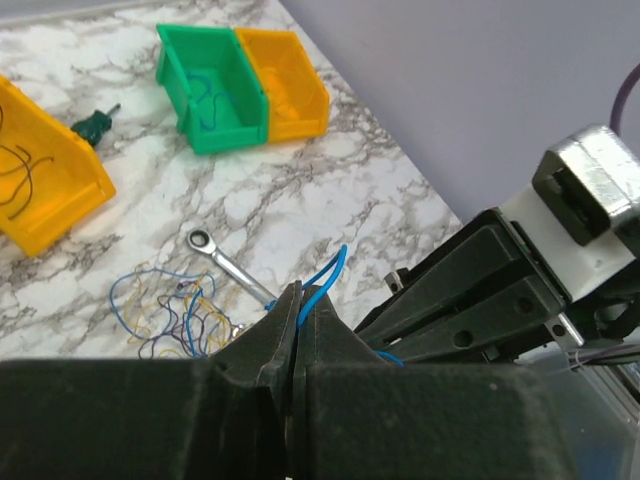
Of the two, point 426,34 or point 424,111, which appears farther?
point 424,111

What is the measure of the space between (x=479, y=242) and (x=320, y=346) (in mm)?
134

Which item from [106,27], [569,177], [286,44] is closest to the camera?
[569,177]

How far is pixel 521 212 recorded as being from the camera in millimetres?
186

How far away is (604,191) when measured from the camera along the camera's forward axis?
14.7 centimetres

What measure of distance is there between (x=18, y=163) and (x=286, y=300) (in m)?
0.499

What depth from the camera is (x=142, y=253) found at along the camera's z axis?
49.9 centimetres

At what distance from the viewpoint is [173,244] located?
0.522 metres

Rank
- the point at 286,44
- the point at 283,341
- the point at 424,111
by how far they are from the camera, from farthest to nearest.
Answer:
the point at 424,111, the point at 286,44, the point at 283,341

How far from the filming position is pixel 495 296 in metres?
0.185

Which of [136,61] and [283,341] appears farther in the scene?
[136,61]

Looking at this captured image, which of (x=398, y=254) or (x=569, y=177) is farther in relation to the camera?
(x=398, y=254)

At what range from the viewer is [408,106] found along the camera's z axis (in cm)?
79.6

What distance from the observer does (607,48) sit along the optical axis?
1.843ft

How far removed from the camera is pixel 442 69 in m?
0.720

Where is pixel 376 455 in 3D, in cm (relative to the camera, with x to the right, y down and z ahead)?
(0.4, 1.6, 2.9)

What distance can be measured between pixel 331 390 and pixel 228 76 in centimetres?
69.2

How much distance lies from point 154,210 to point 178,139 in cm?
12.6

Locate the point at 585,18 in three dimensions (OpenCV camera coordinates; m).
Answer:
(0.381, -0.318, 0.561)

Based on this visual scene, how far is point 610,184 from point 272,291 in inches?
18.05

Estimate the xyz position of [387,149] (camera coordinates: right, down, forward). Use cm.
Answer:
(13.9, -18.4, 80.4)

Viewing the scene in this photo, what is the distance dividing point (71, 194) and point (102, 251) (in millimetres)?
80

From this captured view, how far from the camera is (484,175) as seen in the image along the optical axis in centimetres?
77.1
